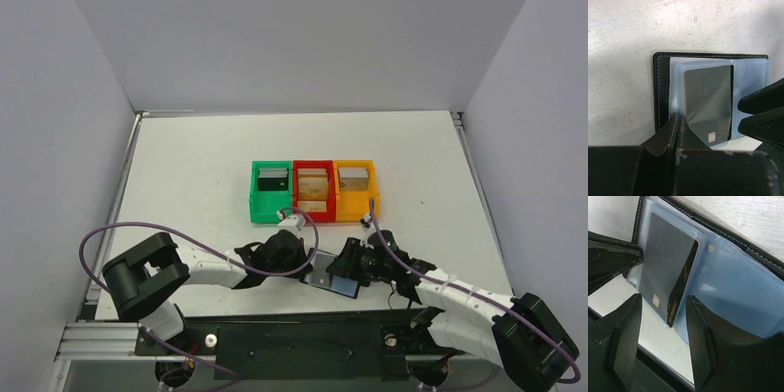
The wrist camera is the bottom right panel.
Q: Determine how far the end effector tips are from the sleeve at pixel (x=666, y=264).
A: Something like 0.031 meters.
